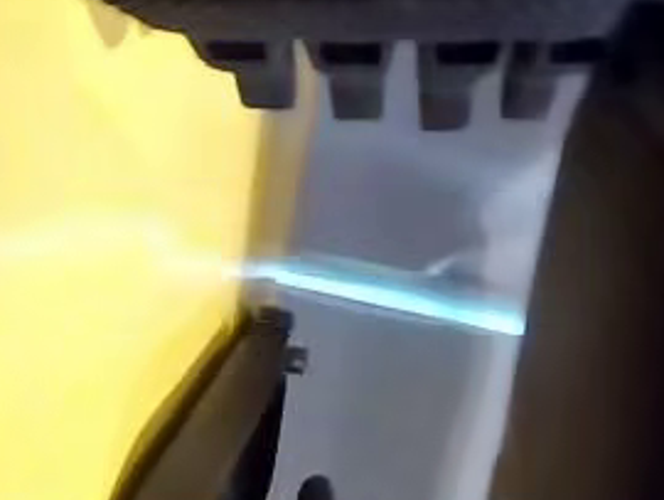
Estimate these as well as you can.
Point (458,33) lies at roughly 2.9 in from the camera.
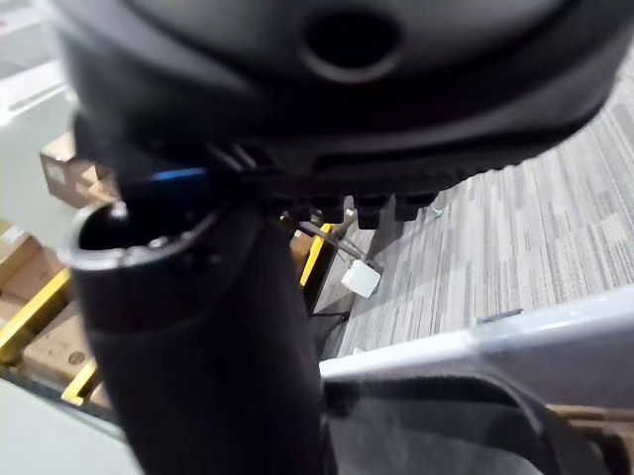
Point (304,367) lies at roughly 2.9 in from the camera.
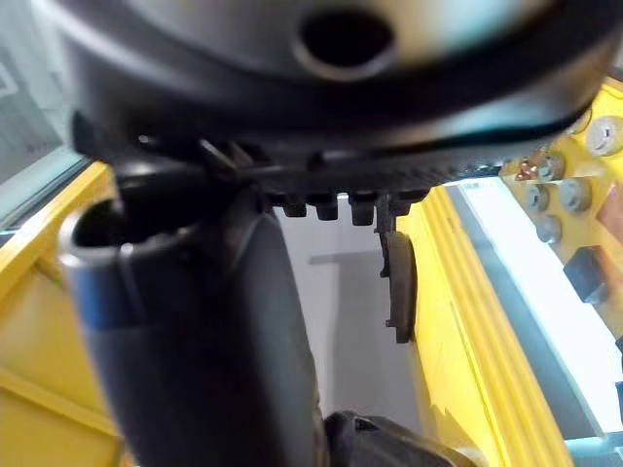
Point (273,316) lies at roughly 2.5 in from the camera.
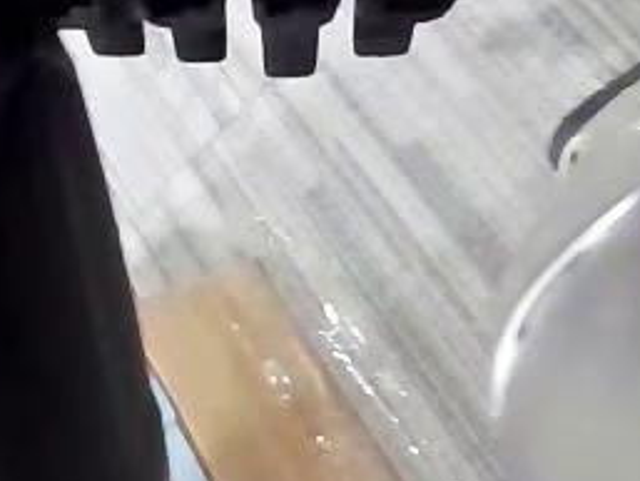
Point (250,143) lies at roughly 29.9 in from the camera.
